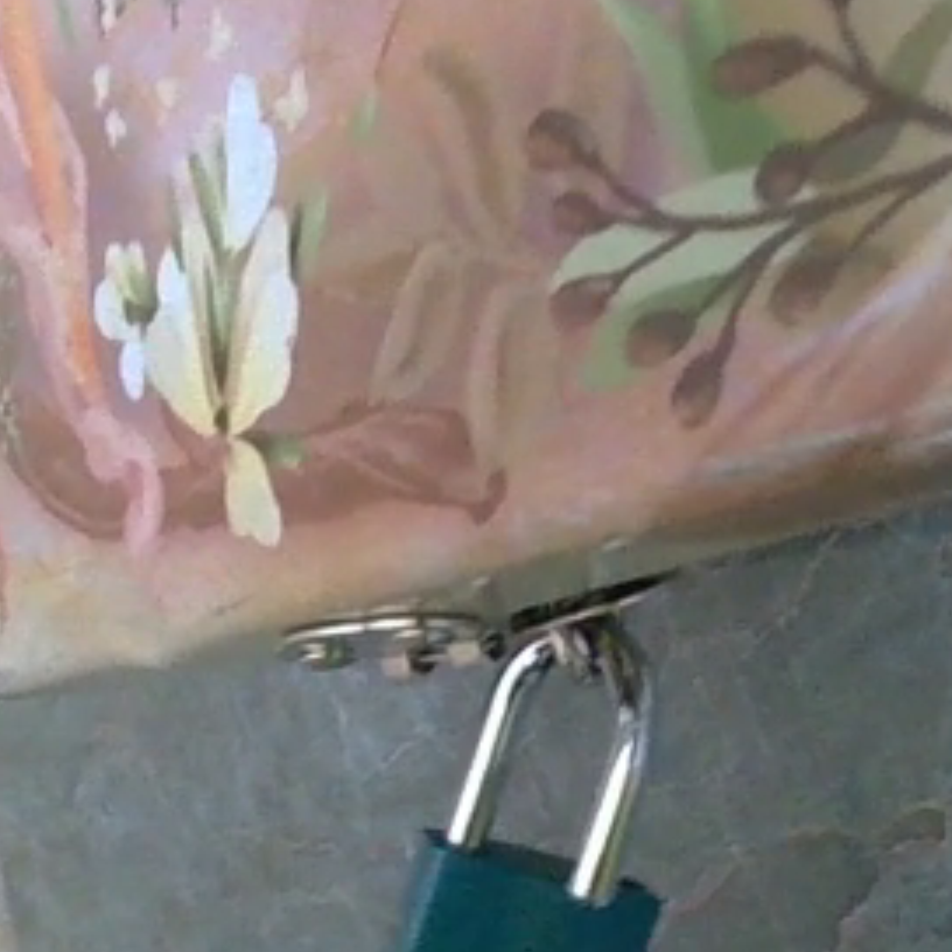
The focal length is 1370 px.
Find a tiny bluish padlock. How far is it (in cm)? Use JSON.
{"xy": [523, 943], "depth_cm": 12.8}
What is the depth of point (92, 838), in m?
0.389
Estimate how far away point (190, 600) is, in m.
0.110
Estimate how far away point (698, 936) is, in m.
0.202
